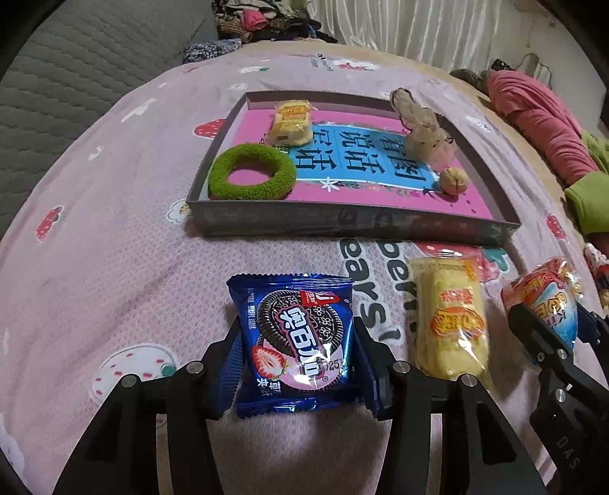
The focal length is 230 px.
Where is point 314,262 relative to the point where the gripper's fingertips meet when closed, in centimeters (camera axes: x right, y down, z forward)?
(1.0, -3.4, 3.3)

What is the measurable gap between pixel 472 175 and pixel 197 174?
1.001 ft

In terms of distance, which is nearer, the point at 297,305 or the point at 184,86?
the point at 297,305

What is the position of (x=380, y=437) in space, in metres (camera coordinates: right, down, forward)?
(0.043, 0.095, 0.095)

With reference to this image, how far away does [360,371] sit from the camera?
0.296ft

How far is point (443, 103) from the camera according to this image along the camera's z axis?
1.191 ft

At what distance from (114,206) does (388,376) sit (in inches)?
10.29

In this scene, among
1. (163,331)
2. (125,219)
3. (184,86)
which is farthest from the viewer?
(184,86)

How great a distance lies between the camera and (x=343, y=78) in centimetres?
37.6

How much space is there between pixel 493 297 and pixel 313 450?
0.17 metres

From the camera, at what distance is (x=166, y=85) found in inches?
14.92

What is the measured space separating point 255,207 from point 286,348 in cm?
9.5

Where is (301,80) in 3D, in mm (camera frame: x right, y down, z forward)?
(1, -338, 347)

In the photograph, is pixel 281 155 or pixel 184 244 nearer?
pixel 184 244

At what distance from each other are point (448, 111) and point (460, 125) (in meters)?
0.06

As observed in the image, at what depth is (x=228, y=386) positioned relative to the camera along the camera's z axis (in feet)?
0.26

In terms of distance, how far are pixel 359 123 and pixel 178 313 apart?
29.8 cm

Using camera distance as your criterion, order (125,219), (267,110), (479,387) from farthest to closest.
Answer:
1. (267,110)
2. (125,219)
3. (479,387)

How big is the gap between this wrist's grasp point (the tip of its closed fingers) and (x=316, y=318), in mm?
25

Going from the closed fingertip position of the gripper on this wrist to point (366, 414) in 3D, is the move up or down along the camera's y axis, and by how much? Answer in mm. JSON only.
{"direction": "down", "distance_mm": 48}

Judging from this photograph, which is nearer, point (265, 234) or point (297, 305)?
point (297, 305)

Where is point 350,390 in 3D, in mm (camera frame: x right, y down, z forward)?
(22, 58, 92)

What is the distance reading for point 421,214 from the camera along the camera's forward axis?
6.08 inches

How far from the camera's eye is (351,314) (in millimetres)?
110

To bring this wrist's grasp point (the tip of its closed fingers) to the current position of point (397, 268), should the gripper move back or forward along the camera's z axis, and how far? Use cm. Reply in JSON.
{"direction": "forward", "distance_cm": 3.1}

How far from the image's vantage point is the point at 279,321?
105 millimetres

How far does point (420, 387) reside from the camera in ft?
0.21
